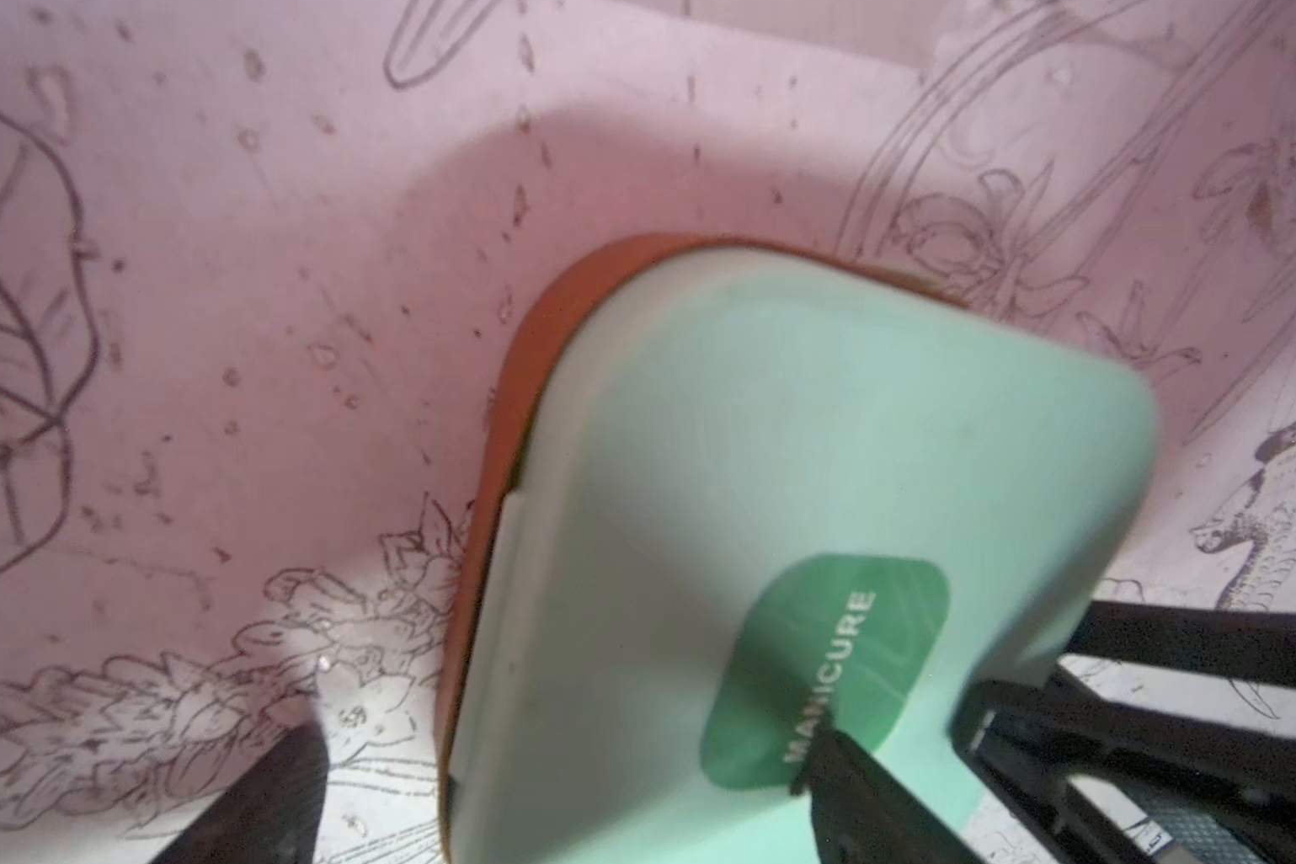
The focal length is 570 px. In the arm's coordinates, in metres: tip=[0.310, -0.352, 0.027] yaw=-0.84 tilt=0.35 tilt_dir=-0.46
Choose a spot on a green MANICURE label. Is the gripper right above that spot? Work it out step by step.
Green MANICURE label: pixel (839, 645)
Where the gripper would land: (569, 764)
Offset right in the image: about 0.039 m
Offset up in the image: about 0.023 m
Image right, in the arm's axes = (cos(yaw), sin(yaw)) = (cos(-0.84), sin(-0.84)) = (0.667, -0.745)
Image up, in the arm's axes = (-sin(yaw), cos(yaw)) = (0.745, 0.667)
Move = offset right * image right + offset up * image up = 0.039 * (0.667, -0.745) + 0.023 * (0.745, 0.667) = (0.043, -0.014) m
New position = tip + move = (0.310, -0.352) + (0.043, -0.014) = (0.353, -0.366) m
Length of the move = sqrt(0.043^2 + (-0.014)^2) = 0.045 m
Lined up (within 0.02 m)? 0.045 >= 0.02, so no
